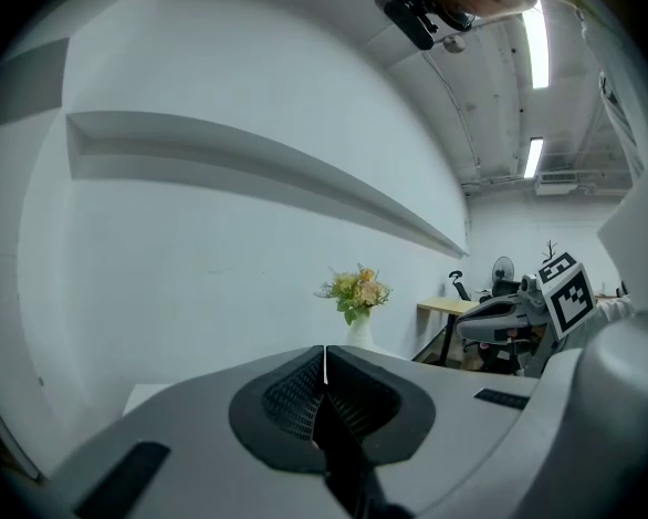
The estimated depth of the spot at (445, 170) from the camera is 1.92 m.
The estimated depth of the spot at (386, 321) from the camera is 1.15 m.
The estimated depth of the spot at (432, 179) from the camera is 1.47 m.
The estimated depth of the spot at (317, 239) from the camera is 0.77 m.
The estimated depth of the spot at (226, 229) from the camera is 0.53 m.
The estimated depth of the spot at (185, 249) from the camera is 0.44 m.
